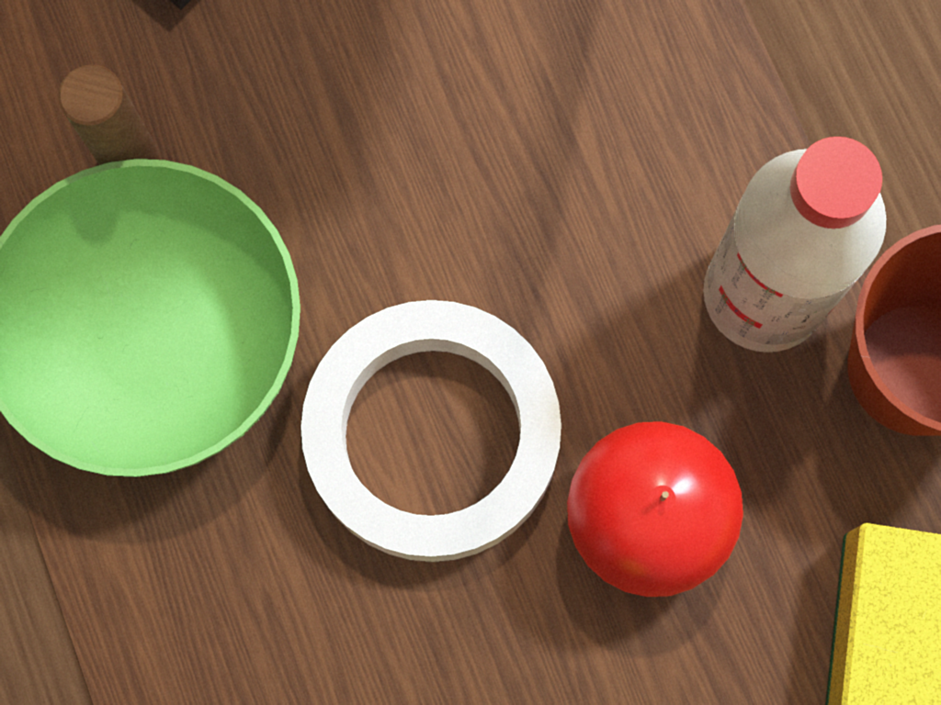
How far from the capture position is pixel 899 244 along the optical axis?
2.183 feet

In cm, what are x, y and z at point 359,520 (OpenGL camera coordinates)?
(-4.6, -7.0, -69.6)

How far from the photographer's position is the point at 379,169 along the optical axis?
0.76m

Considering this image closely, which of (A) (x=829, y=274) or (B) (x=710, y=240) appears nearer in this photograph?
(A) (x=829, y=274)

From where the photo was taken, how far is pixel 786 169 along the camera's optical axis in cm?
61.7

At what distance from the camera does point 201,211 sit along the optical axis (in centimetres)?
72.9

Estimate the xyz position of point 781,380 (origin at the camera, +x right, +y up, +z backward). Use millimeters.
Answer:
(136, -12, -732)

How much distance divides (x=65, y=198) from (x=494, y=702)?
0.28 metres

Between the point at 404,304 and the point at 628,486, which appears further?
the point at 404,304

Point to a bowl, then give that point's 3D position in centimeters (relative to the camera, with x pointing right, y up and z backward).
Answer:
[142,318], at (-14.4, 1.5, -73.6)

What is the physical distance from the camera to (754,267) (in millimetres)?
638

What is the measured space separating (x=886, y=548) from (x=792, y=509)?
0.169 ft

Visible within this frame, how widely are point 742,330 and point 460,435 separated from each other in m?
0.13

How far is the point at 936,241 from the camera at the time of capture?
67.5 centimetres

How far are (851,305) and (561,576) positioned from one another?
176mm

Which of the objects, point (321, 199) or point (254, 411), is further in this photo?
point (321, 199)

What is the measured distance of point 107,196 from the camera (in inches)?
28.57

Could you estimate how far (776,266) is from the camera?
0.62 meters
